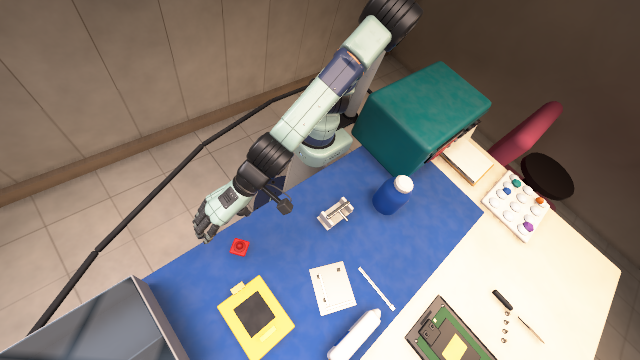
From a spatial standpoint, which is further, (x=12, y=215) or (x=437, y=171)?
(x=12, y=215)

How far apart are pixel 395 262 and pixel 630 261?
2.630 meters

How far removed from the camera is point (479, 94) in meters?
1.182

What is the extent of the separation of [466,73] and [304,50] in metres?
1.512

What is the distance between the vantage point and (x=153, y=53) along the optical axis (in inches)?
52.80

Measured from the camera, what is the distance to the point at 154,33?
1275mm

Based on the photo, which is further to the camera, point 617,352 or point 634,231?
point 634,231

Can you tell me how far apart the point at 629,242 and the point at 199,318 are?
313.7 centimetres

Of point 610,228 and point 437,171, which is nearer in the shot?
point 437,171

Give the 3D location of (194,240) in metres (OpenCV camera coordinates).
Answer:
(-0.705, 0.340, 1.517)

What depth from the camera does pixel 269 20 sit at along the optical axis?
1.642 m

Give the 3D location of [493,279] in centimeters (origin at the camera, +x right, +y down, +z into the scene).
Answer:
(64.7, 37.1, 100.8)

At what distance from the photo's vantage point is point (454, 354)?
2.717 ft

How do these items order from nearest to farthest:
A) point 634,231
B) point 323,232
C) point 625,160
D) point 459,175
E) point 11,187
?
point 323,232
point 459,175
point 11,187
point 625,160
point 634,231

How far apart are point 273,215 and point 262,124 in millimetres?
1277

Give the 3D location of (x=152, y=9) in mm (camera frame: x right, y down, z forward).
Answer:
(-741, -754, 1196)

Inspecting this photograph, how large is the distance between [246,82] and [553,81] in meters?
2.284

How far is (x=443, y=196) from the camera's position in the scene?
1.145 m

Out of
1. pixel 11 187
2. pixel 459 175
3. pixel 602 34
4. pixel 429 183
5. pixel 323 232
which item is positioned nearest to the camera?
pixel 323 232

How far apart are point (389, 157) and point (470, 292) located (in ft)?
1.860

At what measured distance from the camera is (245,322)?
73.9 cm

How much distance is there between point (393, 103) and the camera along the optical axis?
1.013 meters

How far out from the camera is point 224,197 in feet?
1.920
